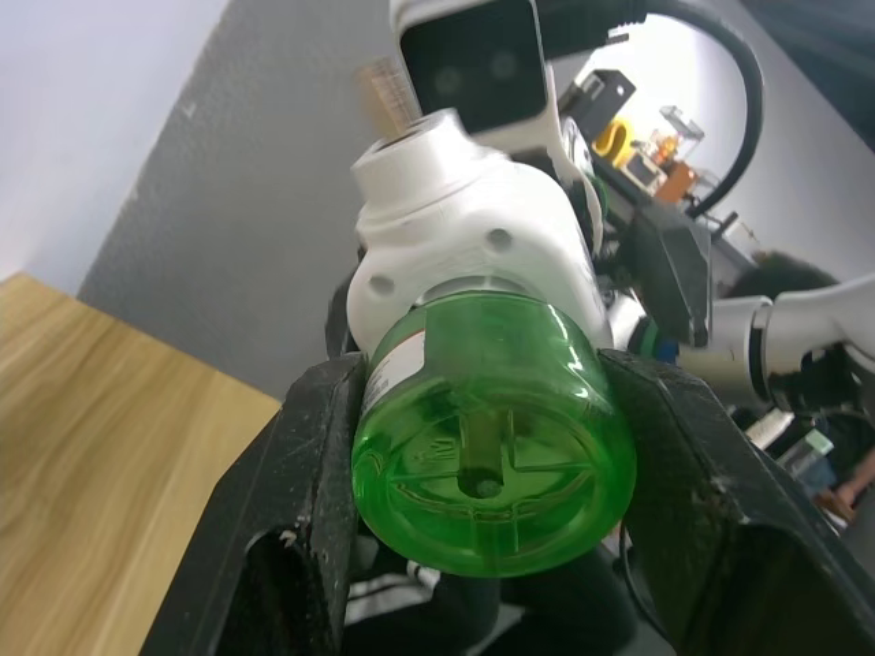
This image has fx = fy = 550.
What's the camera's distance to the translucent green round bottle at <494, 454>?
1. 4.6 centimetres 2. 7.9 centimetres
2
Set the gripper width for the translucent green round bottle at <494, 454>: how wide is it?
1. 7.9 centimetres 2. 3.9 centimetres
2
